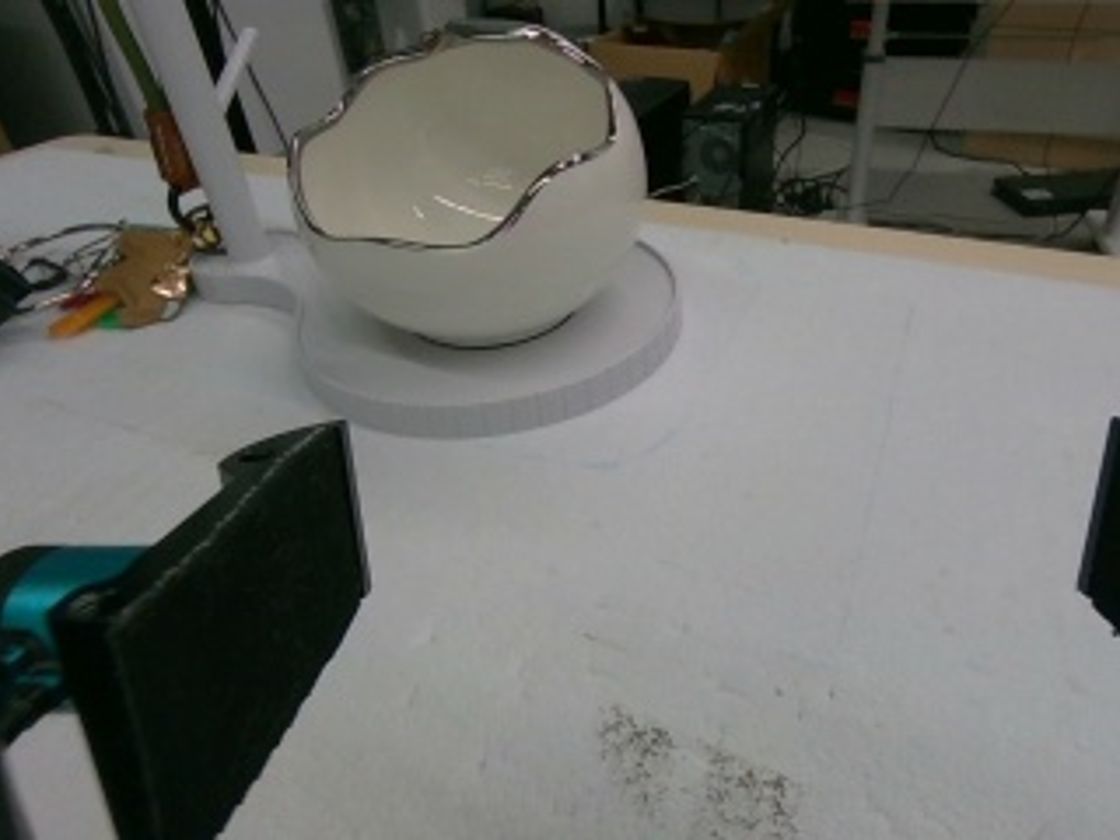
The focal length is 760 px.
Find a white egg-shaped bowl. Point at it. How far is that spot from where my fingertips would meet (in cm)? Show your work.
Where the fingertips would meet: pixel (699, 478), depth ≈ 11.2 cm
White egg-shaped bowl: pixel (467, 169), depth ≈ 32.0 cm
Forward = object depth − fingertip depth = 32.0 − 11.2 = 20.8 cm
Right of the fingertips ≈ -8.1 cm
Down from the fingertips ≈ -11.5 cm
Total distance = √(forward² + right² + down²) = √(20.8² + (-8.1)² + (-11.5)²) = 25.1 cm
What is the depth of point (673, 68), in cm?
235.9
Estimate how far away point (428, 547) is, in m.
0.23
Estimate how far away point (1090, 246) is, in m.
1.70
